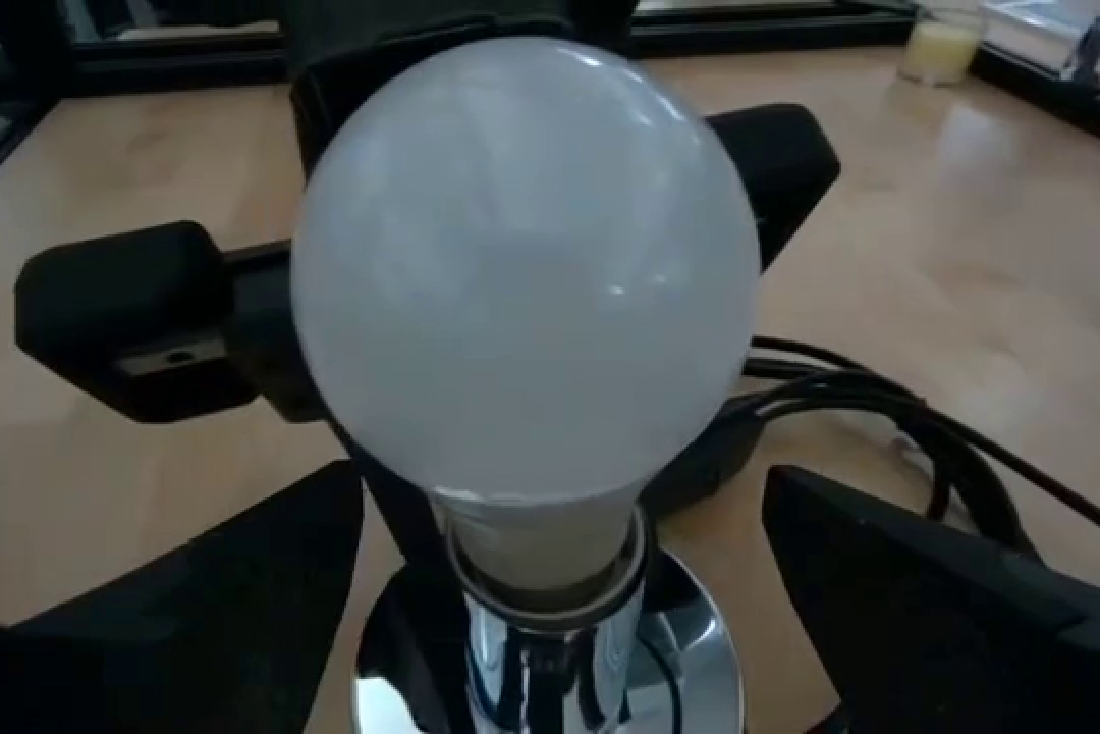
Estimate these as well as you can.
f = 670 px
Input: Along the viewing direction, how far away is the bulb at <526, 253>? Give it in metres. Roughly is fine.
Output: Around 0.07 metres.
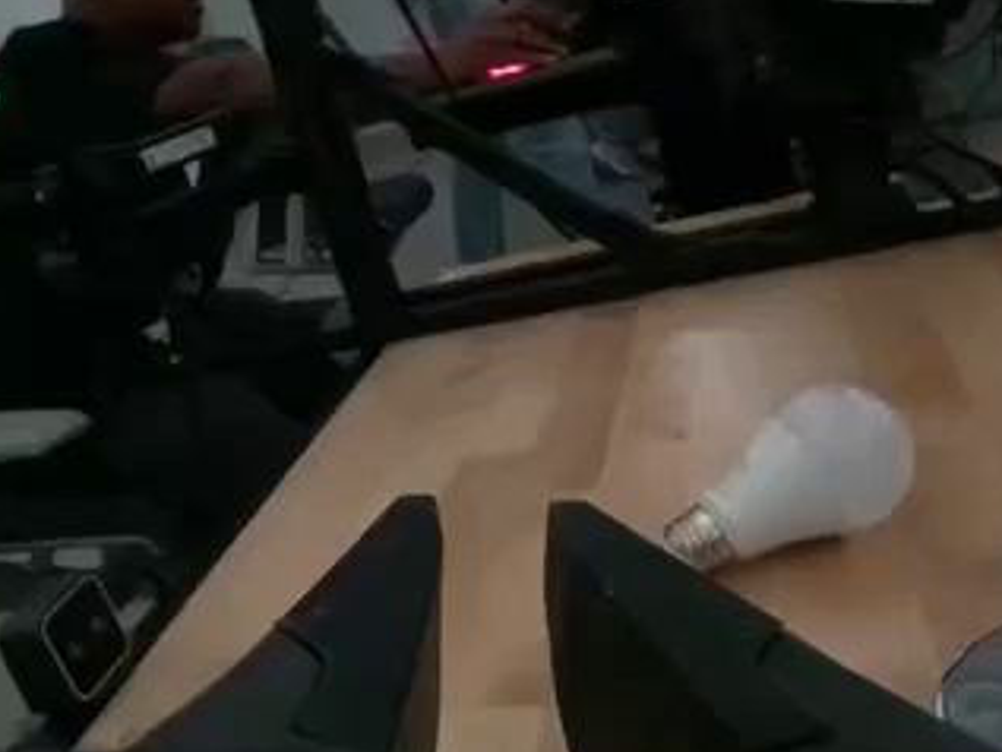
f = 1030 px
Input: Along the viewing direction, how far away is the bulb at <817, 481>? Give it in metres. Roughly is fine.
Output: Around 0.40 metres.
